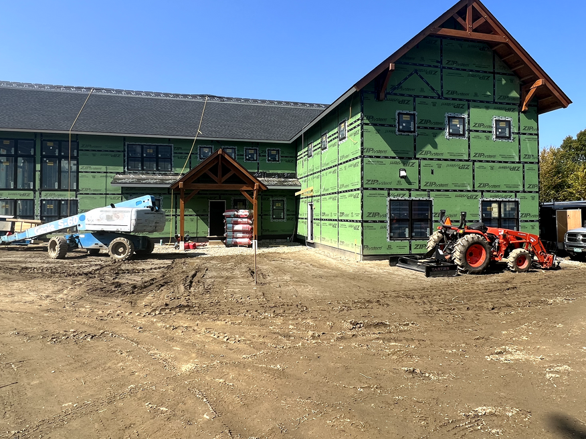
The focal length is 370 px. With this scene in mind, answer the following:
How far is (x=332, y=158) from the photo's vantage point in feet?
58.8

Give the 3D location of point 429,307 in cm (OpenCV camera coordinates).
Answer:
(291, 185, 790)

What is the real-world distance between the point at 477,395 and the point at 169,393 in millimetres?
3418

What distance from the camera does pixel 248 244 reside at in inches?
787

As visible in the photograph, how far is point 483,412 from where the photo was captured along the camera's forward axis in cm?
378

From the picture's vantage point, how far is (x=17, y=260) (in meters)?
14.4

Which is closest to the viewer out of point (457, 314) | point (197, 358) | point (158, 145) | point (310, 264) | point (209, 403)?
point (209, 403)

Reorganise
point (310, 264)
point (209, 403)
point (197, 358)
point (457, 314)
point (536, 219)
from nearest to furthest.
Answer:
point (209, 403) → point (197, 358) → point (457, 314) → point (310, 264) → point (536, 219)

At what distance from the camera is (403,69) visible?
15.1m

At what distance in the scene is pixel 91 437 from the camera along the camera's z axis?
11.0ft

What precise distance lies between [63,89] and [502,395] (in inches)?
1211

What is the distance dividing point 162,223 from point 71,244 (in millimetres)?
3698

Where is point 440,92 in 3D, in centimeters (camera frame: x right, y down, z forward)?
(631, -545, 1556)

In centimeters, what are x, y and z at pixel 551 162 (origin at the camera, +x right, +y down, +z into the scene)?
(2810, -622, 3978)

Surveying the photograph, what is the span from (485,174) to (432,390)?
14.2 metres

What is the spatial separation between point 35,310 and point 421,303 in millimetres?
8116

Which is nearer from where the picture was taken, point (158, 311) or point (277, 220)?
point (158, 311)

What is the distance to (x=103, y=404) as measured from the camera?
3938 mm

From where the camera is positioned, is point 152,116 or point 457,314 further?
point 152,116

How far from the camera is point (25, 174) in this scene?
2093 centimetres

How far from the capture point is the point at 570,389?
429cm

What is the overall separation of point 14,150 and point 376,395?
24274 mm

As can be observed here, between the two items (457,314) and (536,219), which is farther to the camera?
(536,219)
